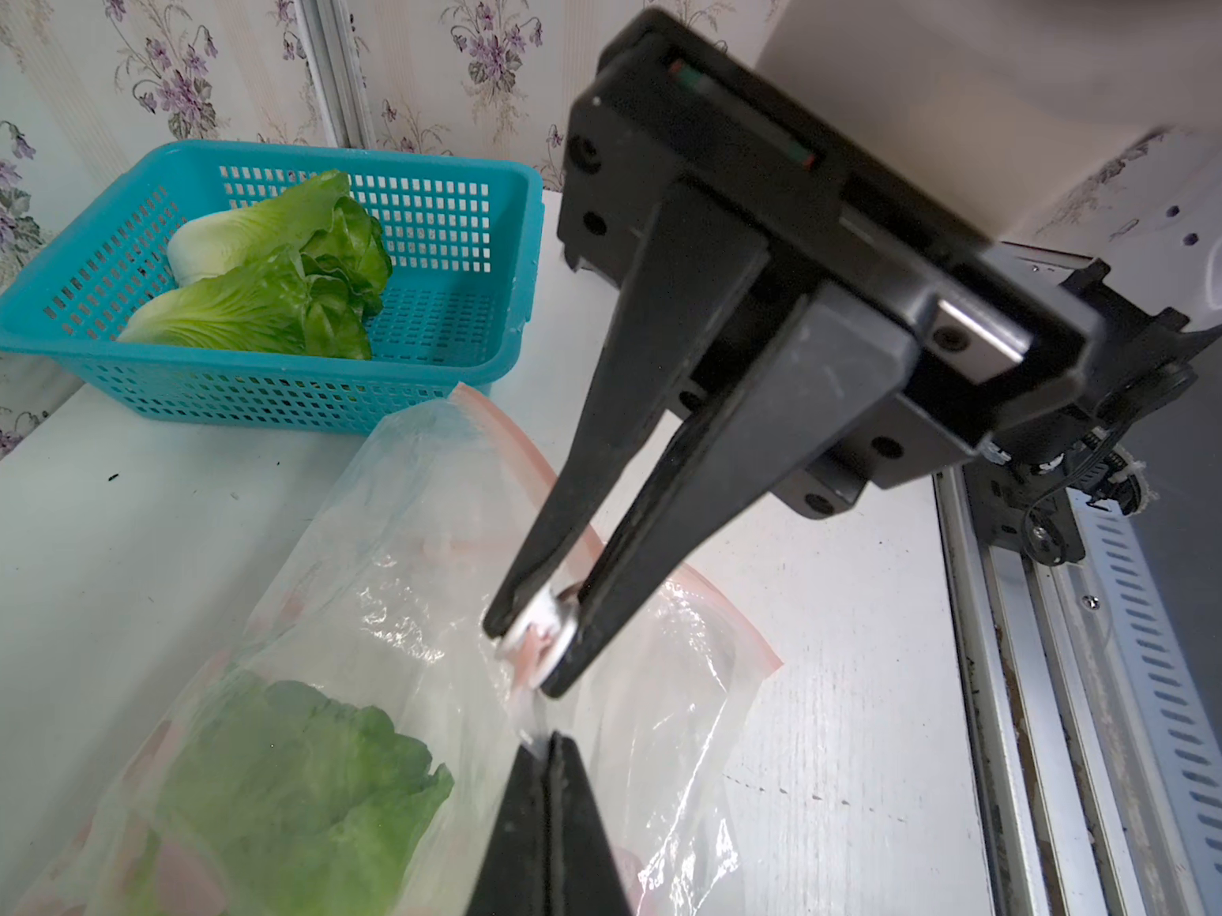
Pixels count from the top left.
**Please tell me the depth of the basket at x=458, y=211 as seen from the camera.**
0.50 m

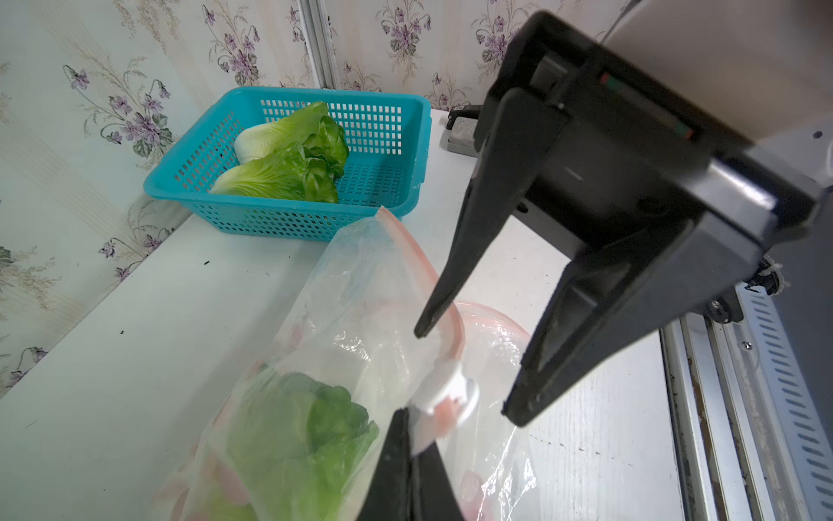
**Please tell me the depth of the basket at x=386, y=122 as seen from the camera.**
0.51 m

